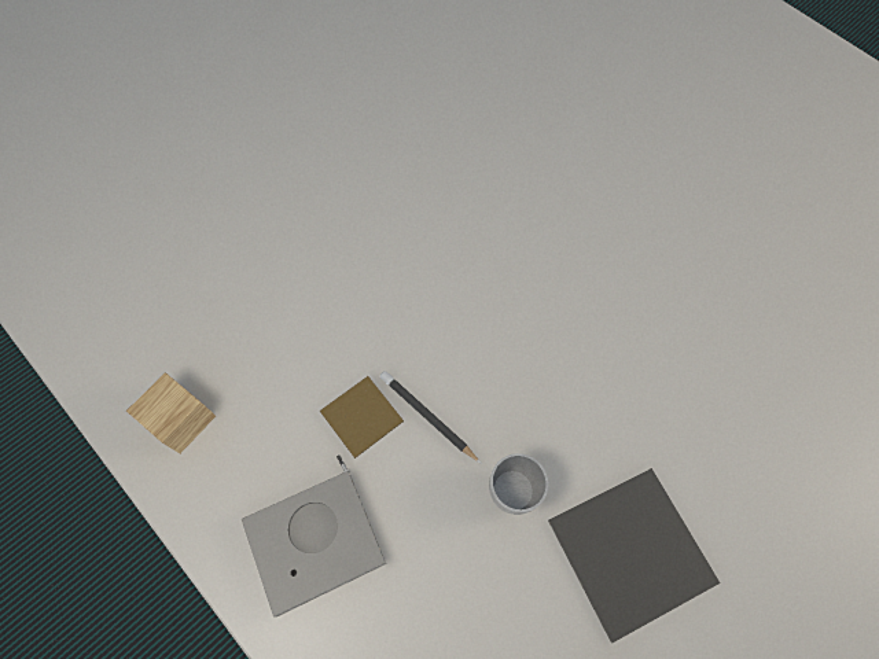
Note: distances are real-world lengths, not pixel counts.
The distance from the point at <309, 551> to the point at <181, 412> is 16 centimeters.
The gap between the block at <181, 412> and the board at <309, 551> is 9 centimeters.
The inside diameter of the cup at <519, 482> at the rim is 4 centimeters.
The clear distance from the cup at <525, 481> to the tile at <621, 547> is 2 centimeters.
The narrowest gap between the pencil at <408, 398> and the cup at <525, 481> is 2 centimeters.
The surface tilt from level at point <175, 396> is 0°.
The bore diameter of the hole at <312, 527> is 4 centimeters.
